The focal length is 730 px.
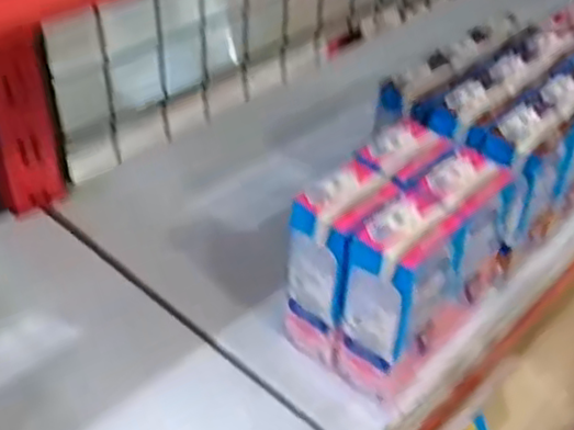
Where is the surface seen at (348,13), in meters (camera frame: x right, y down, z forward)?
(0.063, -0.206, 0.745)

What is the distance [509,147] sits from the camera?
1.369 ft

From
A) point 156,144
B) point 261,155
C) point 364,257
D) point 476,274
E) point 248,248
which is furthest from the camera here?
point 156,144

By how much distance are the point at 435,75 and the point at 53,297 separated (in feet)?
0.92

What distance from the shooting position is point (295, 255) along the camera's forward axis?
0.39 metres

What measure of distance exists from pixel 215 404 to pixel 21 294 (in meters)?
0.15

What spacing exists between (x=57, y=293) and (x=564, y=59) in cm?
36.7

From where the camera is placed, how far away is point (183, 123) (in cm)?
65.1

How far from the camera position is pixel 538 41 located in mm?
513

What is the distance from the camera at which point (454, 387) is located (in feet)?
1.29

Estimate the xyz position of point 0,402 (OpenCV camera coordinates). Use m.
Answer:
(-0.154, 0.101, 0.399)

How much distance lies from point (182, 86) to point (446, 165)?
30.5 centimetres

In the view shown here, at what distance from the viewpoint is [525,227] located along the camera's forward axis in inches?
17.82

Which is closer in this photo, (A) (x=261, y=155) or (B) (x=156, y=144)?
(A) (x=261, y=155)

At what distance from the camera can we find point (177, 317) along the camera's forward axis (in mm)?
451

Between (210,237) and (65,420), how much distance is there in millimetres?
156

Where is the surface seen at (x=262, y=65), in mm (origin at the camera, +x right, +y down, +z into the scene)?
(-23, -142, 691)

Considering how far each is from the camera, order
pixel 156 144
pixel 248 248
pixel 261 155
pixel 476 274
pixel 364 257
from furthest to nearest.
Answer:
pixel 156 144, pixel 261 155, pixel 248 248, pixel 476 274, pixel 364 257

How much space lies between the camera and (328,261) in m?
0.38

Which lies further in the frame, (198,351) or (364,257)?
(198,351)

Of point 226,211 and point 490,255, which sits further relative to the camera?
point 226,211

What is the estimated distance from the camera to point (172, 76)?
615mm

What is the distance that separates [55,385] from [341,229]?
18.3 cm
